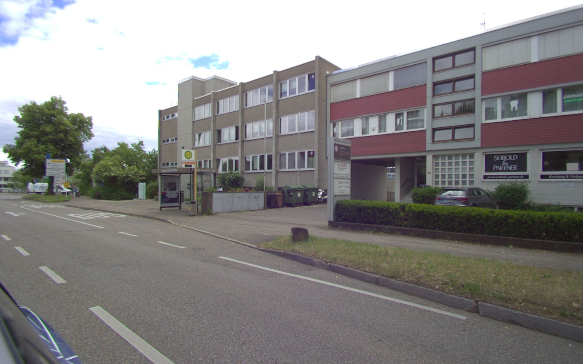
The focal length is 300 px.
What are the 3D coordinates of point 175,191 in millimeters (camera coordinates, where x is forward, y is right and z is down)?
(19349, -7128, 650)

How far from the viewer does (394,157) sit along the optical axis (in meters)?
26.1

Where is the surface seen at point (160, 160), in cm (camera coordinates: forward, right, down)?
(4302, -1801, -286)

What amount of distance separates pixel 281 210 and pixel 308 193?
5753mm

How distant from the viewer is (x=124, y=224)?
11.9 meters

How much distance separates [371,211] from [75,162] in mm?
50433

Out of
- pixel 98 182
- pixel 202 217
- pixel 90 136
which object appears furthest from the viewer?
pixel 90 136

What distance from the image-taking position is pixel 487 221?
317 inches

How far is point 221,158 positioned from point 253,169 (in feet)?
18.0

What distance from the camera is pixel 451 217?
336 inches

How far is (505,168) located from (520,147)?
1320 mm

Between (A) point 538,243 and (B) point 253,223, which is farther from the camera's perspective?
(B) point 253,223

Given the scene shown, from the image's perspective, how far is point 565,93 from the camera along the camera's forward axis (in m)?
16.0

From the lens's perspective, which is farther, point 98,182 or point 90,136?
point 90,136

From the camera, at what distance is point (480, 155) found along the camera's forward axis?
1824 cm

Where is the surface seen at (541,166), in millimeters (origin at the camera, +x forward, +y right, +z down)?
(16473, 13864, -755)

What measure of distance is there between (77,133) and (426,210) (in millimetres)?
52492

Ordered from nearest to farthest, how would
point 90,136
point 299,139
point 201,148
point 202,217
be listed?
point 202,217
point 299,139
point 201,148
point 90,136

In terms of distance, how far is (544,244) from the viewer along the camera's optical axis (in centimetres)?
690

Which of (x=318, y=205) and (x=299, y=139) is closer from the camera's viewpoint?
(x=318, y=205)

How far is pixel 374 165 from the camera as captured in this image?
1240 inches

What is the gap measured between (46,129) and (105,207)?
104 feet

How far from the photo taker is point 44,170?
45162 mm
